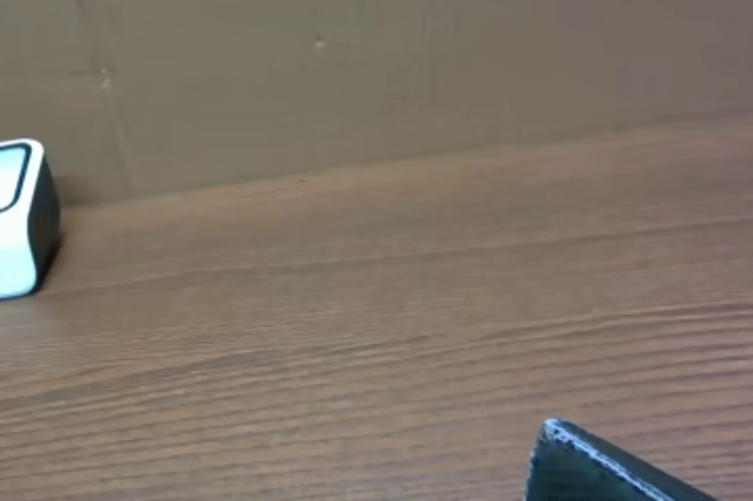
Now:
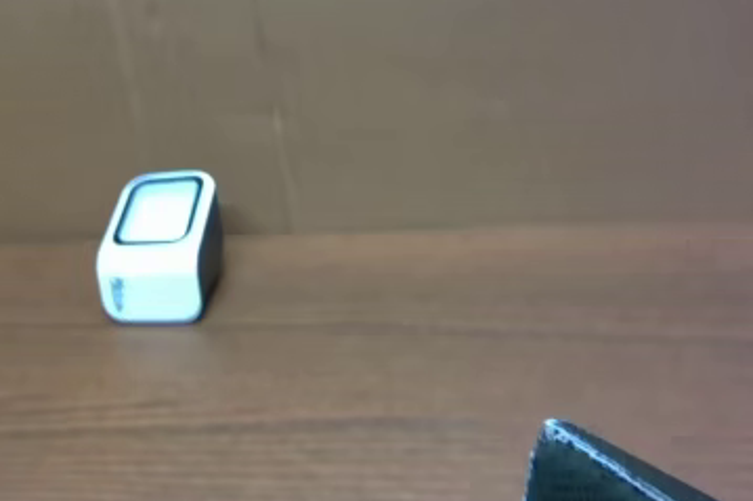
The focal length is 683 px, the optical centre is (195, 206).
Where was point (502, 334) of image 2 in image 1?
[335, 265]
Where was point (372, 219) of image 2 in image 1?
[211, 174]
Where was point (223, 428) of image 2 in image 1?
[60, 393]
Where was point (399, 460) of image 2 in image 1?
[239, 395]
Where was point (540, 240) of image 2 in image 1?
[368, 177]
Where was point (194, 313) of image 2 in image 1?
[29, 284]
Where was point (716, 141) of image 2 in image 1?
[512, 68]
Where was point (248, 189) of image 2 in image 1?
[82, 154]
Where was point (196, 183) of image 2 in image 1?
[23, 150]
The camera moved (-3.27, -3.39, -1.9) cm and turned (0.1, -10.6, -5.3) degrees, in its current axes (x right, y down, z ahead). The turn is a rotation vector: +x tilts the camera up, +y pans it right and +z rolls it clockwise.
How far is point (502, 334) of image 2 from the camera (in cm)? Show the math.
Match in image 1: (335, 265)
Lens distortion: small
With the camera's turn undone = (335, 265) rotated by (-0.1, 10.6, 5.3) degrees = (467, 289)
Parallax in y = 289 - 334 = -45 px
Pixels from centre = 289 - 206 = 83 px
Depth = (focal length * move down - pixels from centre * move ahead) / parallax = (683 * (-3.39) - 83 * (-1.9)) / (-45) = (-2315.37 - (-157.7)) / (-45) = -2157.67 / (-45) = 47.9 cm
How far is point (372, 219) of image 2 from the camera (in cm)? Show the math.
Match in image 1: (211, 174)
Lens distortion: small
With the camera's turn undone = (211, 174) rotated by (-0.1, 10.6, 5.3) degrees = (342, 182)
Parallax in y = 182 - 219 = -37 px
Pixels from centre = 182 - 206 = -24 px
Depth = (focal length * move down - pixels from centre * move ahead) / parallax = (683 * (-3.39) - (-24) * (-1.9)) / (-37) = (-2315.37 - 45.6) / (-37) = -2360.97 / (-37) = 63.8 cm
